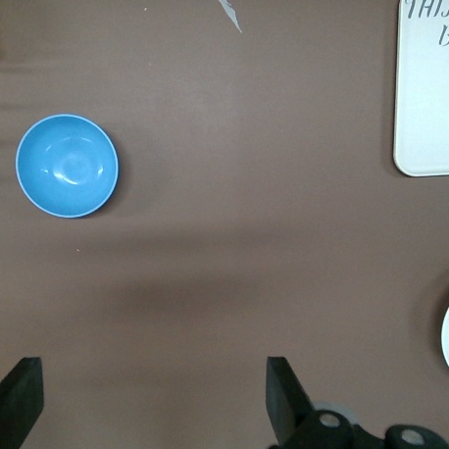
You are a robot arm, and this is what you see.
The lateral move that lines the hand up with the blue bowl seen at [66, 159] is one hundred forty-eight millimetres left.
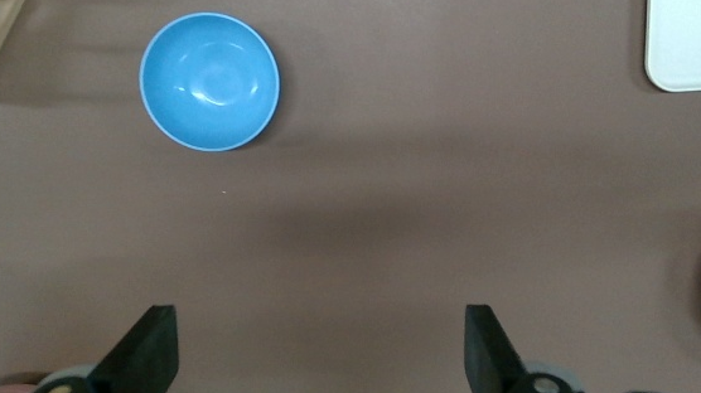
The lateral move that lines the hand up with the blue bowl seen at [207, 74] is one hundred forty-one millimetres left.
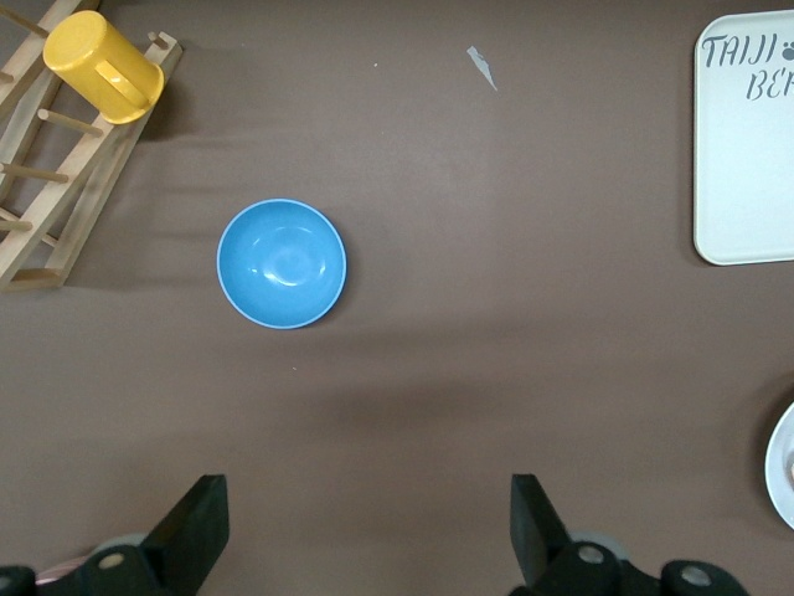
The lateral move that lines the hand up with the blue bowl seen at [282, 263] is one hundred twenty-two millimetres left.
